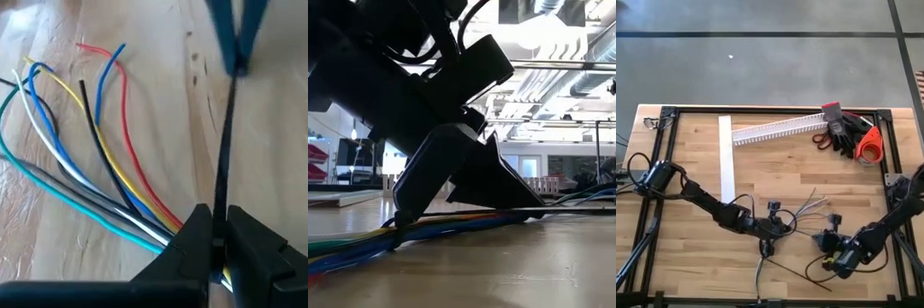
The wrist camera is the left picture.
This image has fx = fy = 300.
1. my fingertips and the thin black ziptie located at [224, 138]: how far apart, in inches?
2 inches
